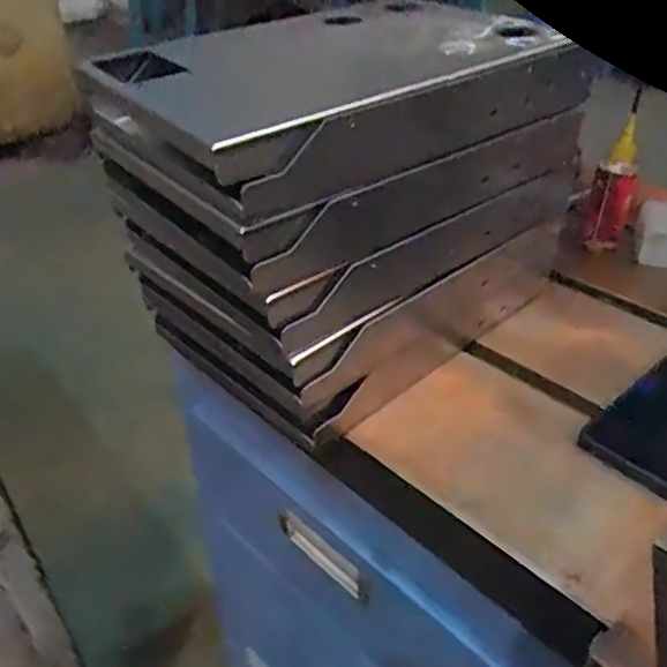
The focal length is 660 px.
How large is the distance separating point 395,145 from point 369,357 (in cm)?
14.7

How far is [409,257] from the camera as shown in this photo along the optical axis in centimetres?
45.0

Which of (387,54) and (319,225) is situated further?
(387,54)

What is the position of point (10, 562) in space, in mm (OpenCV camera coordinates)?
(-347, 246, 714)

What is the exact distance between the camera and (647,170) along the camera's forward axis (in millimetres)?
738

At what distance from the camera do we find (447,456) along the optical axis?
0.45 m

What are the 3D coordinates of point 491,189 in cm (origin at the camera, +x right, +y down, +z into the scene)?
(11.5, -10.5, 48.5)

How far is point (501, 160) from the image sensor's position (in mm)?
477

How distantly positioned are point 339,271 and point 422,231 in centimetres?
7.1

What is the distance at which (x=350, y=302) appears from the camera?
0.43 m

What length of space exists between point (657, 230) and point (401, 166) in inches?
14.90

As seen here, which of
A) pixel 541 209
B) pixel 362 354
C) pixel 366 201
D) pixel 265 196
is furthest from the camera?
pixel 541 209

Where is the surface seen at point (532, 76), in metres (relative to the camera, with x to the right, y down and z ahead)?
(0.138, -0.178, 0.461)

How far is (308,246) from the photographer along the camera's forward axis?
39.5 cm

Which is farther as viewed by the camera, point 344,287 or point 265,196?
point 344,287

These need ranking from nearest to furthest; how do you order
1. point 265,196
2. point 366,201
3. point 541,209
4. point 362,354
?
1. point 265,196
2. point 366,201
3. point 362,354
4. point 541,209

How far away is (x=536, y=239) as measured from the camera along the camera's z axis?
0.57m

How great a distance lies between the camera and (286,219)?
377 mm

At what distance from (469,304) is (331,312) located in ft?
0.53

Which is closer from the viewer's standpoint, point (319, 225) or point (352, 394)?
point (319, 225)

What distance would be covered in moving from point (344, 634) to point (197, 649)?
71.3 cm

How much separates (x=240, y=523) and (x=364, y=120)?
414 millimetres

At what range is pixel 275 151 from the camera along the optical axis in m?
0.36
